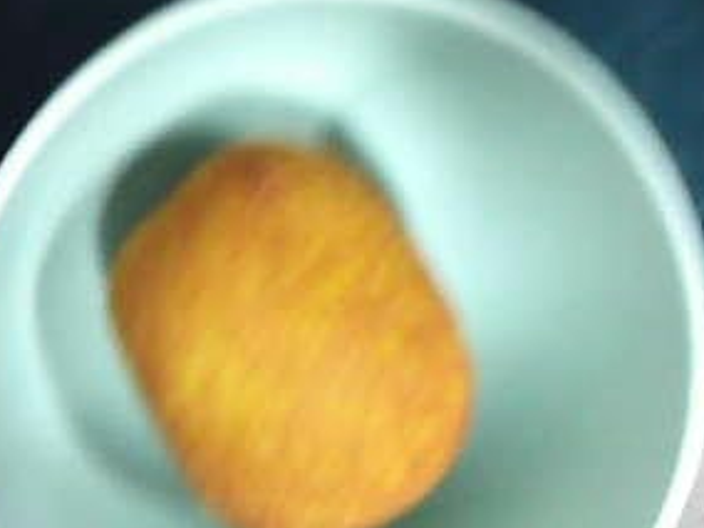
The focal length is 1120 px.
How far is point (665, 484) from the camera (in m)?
0.192
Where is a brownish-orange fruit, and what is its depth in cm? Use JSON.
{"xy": [281, 318], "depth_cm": 18.4}
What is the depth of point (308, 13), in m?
0.184
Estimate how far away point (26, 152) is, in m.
0.172
